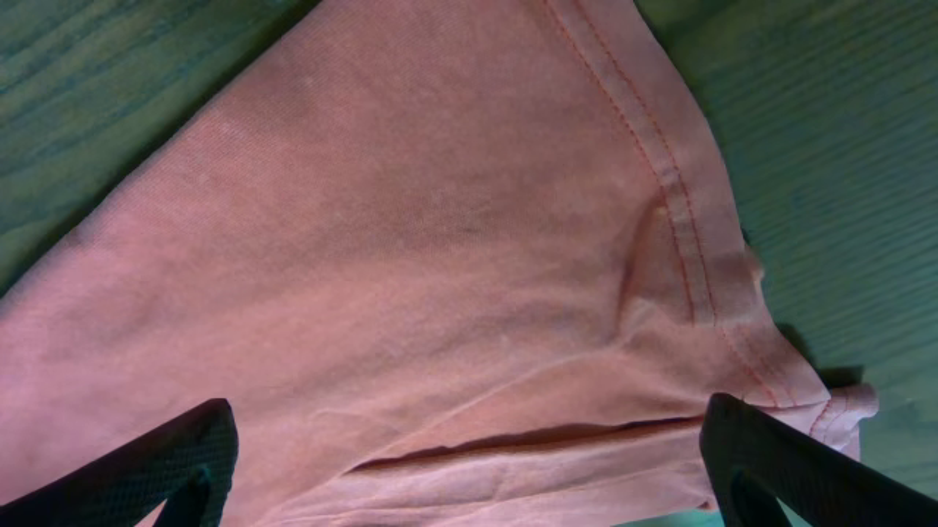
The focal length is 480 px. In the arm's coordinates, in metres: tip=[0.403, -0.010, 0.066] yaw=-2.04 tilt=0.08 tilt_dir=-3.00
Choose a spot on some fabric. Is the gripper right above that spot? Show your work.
Fabric: at (418, 256)
Going straight down, the gripper lands at: (455, 256)
Offset right in the picture ≈ -0.013 m
Offset up in the picture ≈ 0.000 m
Picture right, in the arm's axes = (cos(yaw), sin(yaw)) = (cos(-2.04), sin(-2.04)) = (-0.452, -0.892)
Picture up, in the arm's axes = (-sin(yaw), cos(yaw)) = (0.892, -0.452)
Move = offset right × picture right + offset up × picture up = -0.013 × (-0.452, -0.892) + 0.000 × (0.892, -0.452) = (0.006, 0.012) m
Target = tip + move = (0.403, -0.010) + (0.006, 0.012) = (0.409, 0.002) m
Length of the move = √(0.006² + 0.012²) = 0.013 m
Lined up (within 0.02 m)? 0.013 < 0.02, so yes
